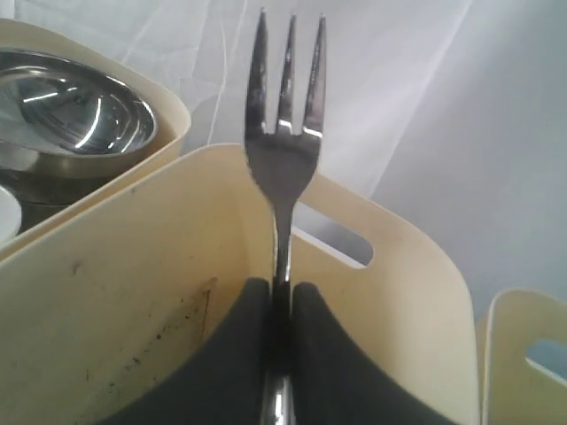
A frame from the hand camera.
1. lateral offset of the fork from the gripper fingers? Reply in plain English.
Best guess: 3 millimeters to the left.
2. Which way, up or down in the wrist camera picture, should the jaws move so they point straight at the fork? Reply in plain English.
That's a move up.
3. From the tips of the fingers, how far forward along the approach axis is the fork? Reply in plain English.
About 13 millimeters along the axis.
